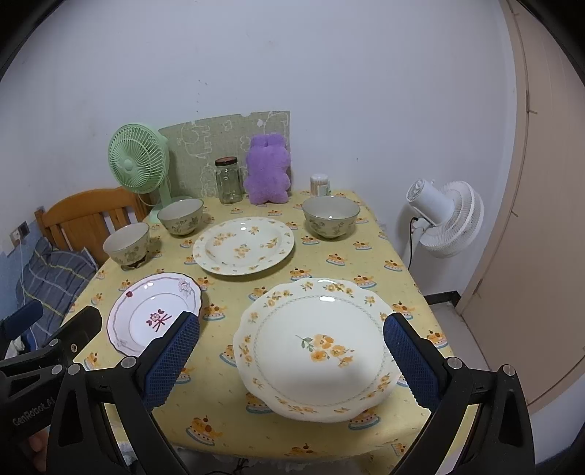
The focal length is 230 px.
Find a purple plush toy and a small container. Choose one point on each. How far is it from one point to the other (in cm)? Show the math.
Purple plush toy: pixel (267, 182), depth ~ 62.4 cm
Small container: pixel (230, 192), depth ~ 66.2 cm
Offset across the image ~ 11.9 cm
Depth offset = 66.2 - 62.4 = 3.8 cm
Straight-line distance = sqrt(offset across the image**2 + depth offset**2) = sqrt(11.9**2 + 3.8**2) = 12.5 cm
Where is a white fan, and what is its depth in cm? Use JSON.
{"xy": [452, 212], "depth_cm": 58.3}
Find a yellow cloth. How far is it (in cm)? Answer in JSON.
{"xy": [214, 396], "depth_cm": 21.5}
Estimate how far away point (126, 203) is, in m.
0.704
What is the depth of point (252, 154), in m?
0.626
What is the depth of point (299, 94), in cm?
57.8
